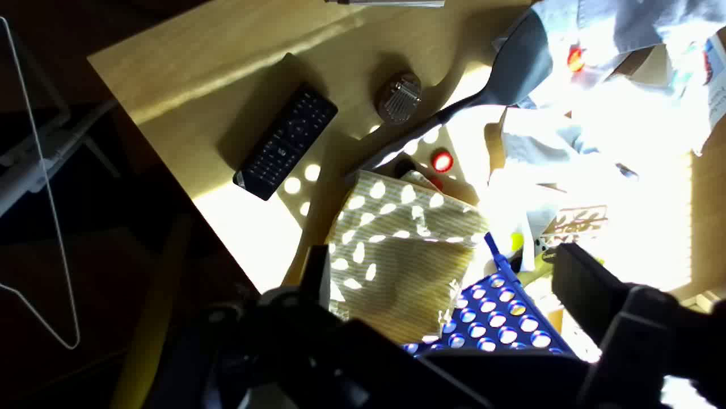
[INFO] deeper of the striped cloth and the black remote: the striped cloth
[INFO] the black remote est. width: 0.054 meters
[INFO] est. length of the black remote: 0.156 meters
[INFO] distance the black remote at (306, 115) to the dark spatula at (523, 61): 0.272 meters
